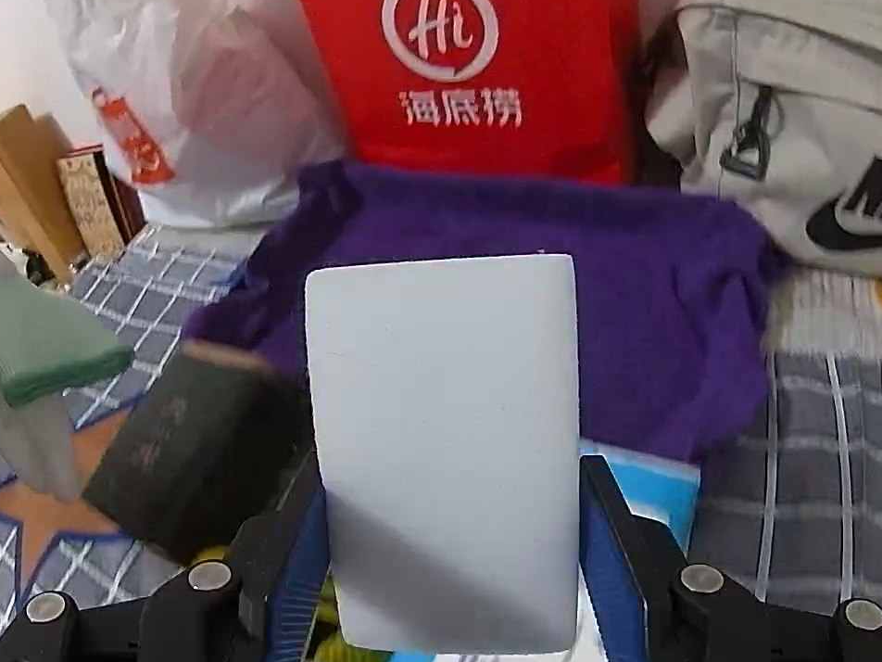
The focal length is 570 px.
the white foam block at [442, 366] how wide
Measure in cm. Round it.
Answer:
Around 5cm, I'd say.
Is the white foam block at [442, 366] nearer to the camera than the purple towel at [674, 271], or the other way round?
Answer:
the white foam block
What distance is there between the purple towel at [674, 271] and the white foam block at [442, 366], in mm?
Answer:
About 289mm apart.
